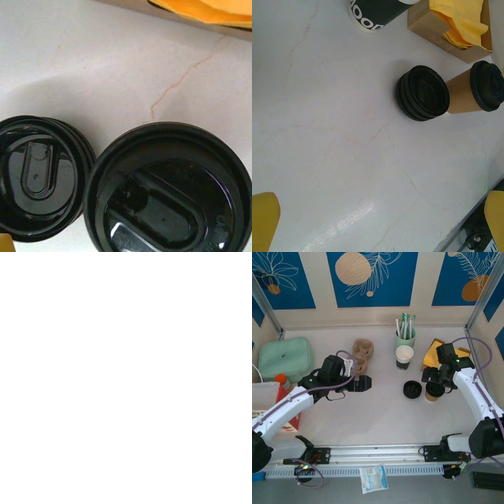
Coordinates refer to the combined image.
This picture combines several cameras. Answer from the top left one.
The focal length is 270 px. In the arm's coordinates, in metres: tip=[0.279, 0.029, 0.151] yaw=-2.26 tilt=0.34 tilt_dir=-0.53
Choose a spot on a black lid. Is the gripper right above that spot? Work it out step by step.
Black lid: at (169, 203)
Spot straight below the gripper: (154, 214)
Offset right in the picture ≈ 0.006 m
Offset up in the picture ≈ 0.005 m
Picture right, in the arm's axes = (cos(yaw), sin(yaw)) = (cos(-2.26), sin(-2.26)) = (-0.636, -0.772)
Picture up, in the arm's axes = (-sin(yaw), cos(yaw)) = (0.772, -0.636)
Move = offset right × picture right + offset up × picture up = 0.006 × (-0.636, -0.772) + 0.005 × (0.772, -0.636) = (0.000, -0.008) m
New position = tip + move = (0.279, 0.029) + (0.000, -0.008) = (0.279, 0.021) m
Length of the move = √(0.000² + (-0.008)²) = 0.008 m
Lined up (within 0.02 m)? 0.008 < 0.02, so yes
